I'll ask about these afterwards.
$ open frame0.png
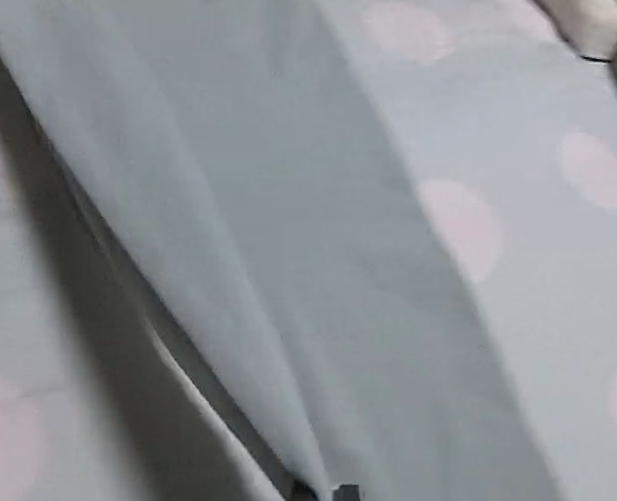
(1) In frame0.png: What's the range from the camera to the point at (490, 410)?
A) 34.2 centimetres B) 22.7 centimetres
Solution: A)
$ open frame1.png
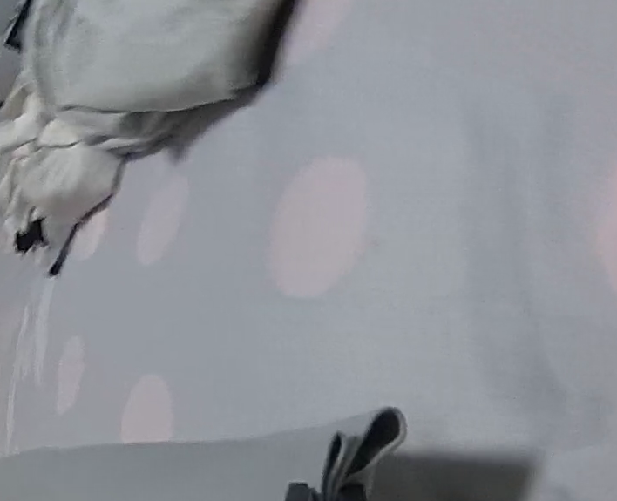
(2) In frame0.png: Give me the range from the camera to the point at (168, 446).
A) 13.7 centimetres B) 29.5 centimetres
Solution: B)
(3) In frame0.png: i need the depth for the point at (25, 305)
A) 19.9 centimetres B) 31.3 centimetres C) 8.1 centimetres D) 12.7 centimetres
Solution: B)
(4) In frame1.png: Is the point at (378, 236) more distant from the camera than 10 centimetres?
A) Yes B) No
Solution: A)
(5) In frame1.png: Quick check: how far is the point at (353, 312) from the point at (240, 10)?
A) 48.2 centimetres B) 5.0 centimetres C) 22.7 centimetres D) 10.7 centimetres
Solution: C)
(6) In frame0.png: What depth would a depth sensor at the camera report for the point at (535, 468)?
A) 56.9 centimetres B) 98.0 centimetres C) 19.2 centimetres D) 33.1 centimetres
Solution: D)
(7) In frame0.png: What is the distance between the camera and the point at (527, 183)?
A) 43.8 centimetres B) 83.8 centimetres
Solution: A)
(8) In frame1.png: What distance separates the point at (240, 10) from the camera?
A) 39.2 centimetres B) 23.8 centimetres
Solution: A)
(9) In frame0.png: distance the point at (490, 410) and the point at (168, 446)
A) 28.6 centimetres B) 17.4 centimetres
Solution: B)
